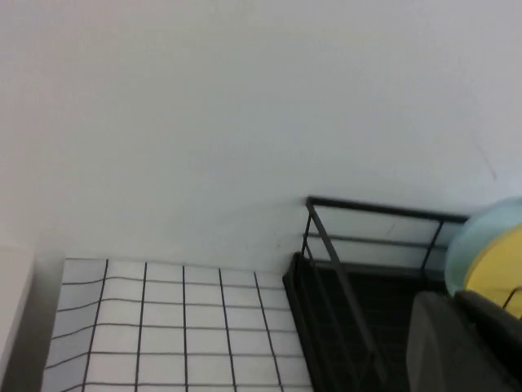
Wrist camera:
Measured in 3D, the distance from the yellow plate seen at 494,269 to the table seen at 163,327 is 39.3cm.
Measured in 3D, the distance from pixel 143,339 to pixel 432,240 is 39.2cm.
Measured in 3D, the distance from pixel 428,78 to pixel 155,328 is 40.0cm.
Measured in 3D, the distance from pixel 476,67 to pixel 24,210 is 52.3cm.
Pixel 428,78 appears at a camera distance of 54.8cm.
